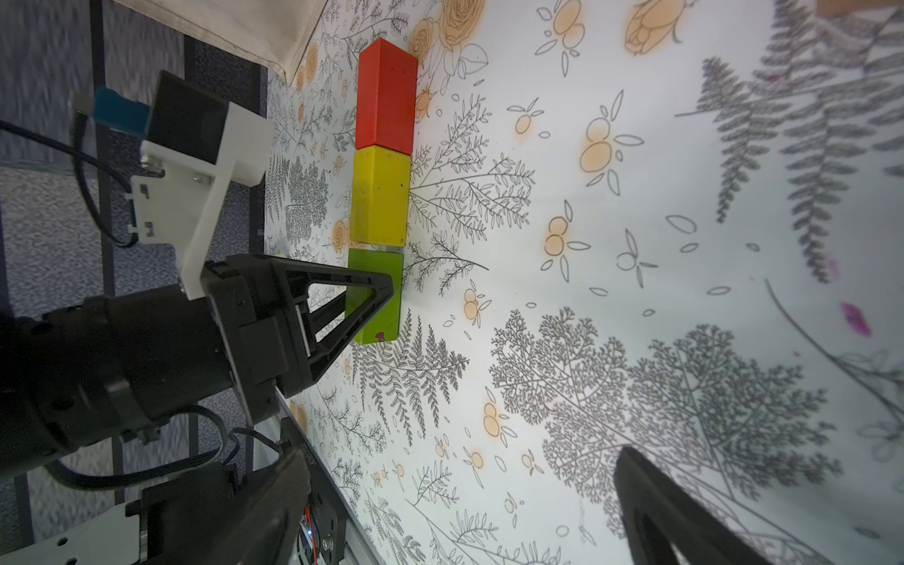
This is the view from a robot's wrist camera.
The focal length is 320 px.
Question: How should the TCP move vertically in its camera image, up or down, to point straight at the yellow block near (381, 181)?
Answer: up

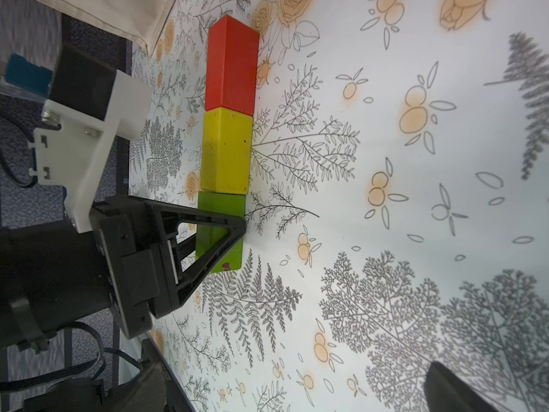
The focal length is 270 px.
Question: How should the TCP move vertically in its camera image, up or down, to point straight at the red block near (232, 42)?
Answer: up

